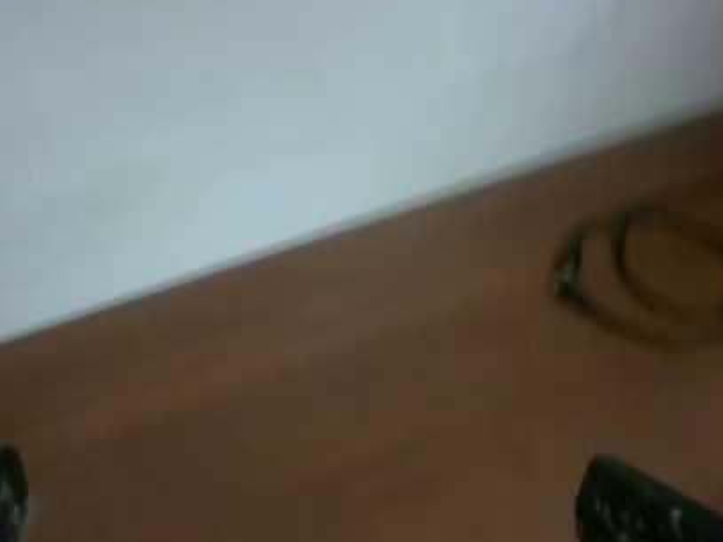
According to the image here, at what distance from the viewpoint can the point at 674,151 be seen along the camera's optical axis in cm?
69.4

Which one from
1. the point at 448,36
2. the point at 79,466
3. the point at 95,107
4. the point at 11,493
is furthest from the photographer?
the point at 448,36

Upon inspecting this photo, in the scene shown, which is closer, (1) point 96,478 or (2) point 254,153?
(1) point 96,478

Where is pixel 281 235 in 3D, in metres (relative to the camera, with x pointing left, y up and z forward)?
(0.087, 0.038, 0.616)

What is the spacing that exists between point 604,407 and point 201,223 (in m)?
0.40

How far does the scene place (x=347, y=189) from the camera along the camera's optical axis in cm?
60.5

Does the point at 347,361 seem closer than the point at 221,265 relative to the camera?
Yes

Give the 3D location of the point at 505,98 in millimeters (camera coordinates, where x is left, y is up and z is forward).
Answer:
(-145, 176, 605)

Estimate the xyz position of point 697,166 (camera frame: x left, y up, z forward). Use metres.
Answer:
(-0.374, 0.117, 0.676)

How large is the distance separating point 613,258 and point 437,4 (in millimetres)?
297

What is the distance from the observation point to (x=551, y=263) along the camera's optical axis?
59.2 centimetres

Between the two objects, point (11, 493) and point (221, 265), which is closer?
point (11, 493)

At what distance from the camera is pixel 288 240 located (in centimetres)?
62.4

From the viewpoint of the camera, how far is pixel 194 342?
55.2 cm

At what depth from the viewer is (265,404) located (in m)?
0.50

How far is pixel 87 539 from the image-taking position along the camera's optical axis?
430mm

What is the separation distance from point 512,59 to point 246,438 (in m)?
0.43

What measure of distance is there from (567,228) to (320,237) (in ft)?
0.85

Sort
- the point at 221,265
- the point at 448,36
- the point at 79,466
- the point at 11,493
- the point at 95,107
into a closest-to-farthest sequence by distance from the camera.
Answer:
the point at 11,493 < the point at 95,107 < the point at 79,466 < the point at 448,36 < the point at 221,265

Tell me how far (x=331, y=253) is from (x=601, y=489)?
1.752 feet

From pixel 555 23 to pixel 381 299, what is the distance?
0.31m

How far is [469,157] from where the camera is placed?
64.4 centimetres

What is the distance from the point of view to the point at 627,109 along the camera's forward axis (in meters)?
0.69
